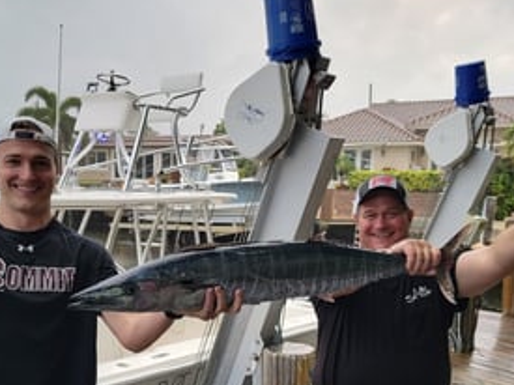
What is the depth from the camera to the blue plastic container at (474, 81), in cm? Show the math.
Edges: (472, 61), (472, 105)
Actual size parallel to the image plane ≈ 33.5 cm
Size in pixels = 105 - 61 = 44 px
Focal length ≈ 550 px
Depth = focal length · actual size / size in pixels = 550 · 33.5 / 44 = 418.8 cm
